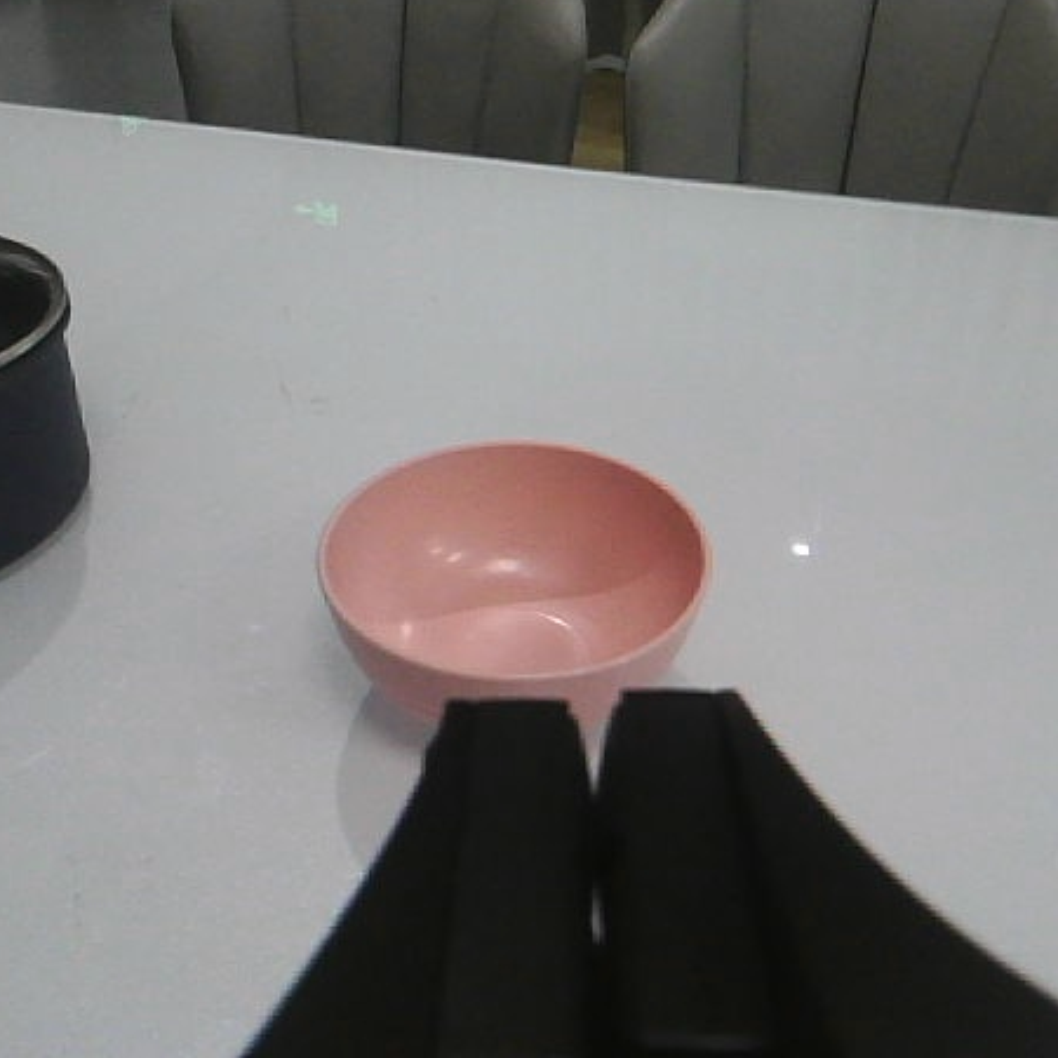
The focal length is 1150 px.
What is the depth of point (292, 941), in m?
0.33
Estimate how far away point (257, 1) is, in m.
1.32
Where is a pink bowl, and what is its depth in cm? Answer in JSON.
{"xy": [497, 570], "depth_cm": 45.0}
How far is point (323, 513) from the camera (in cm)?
51.1
